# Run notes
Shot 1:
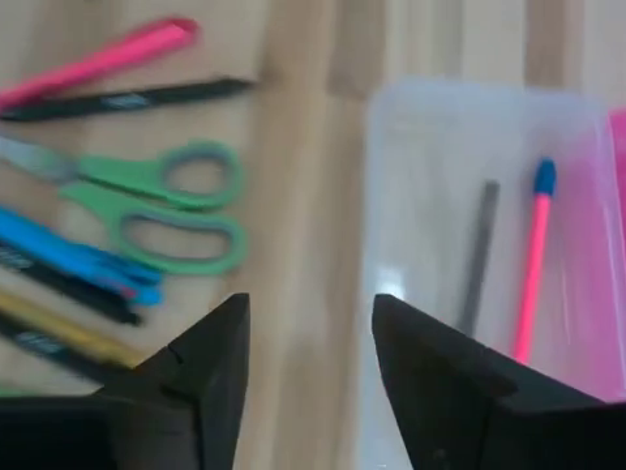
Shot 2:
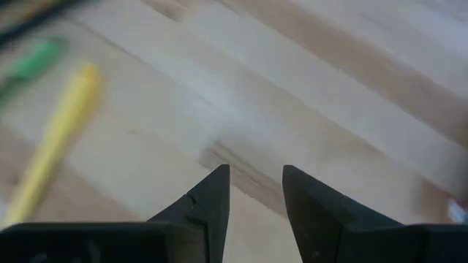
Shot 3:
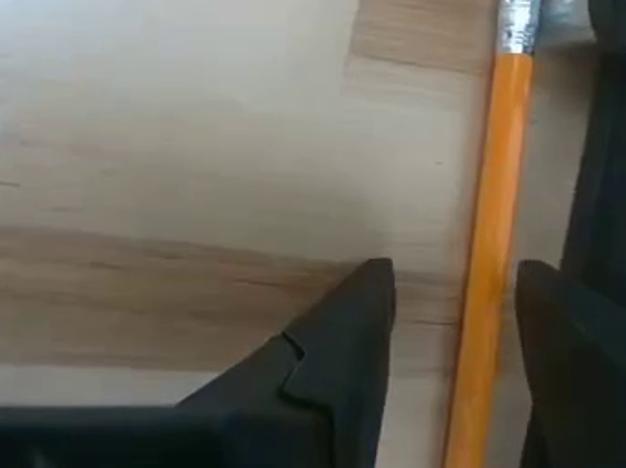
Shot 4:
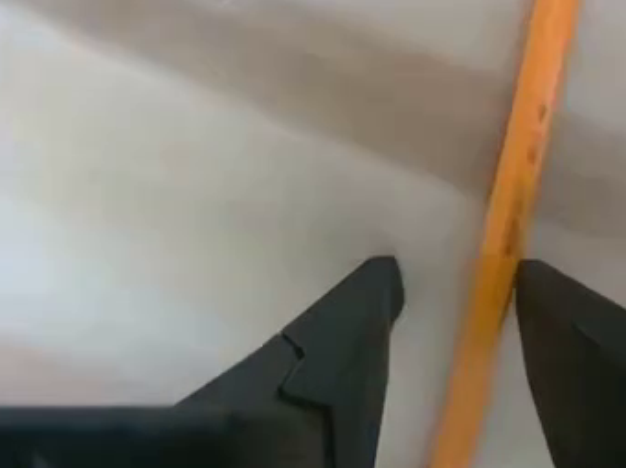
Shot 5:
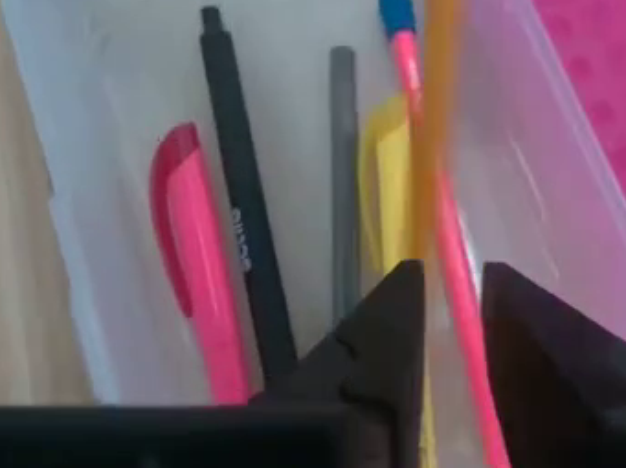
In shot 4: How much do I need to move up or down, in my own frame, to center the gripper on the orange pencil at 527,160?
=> Just 2.3 centimeters up.
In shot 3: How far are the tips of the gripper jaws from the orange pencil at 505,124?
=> 3.2 centimeters.
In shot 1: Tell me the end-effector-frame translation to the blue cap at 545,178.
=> 15.0 centimeters to the right, 0.2 centimeters up and 14.9 centimeters forward, relative to the hand.
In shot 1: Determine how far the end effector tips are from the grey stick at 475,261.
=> Estimated at 17.2 centimeters.
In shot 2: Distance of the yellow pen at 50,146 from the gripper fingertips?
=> Around 14.6 centimeters to the yellow pen at 50,146.
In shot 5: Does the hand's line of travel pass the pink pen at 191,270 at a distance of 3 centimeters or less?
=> No.
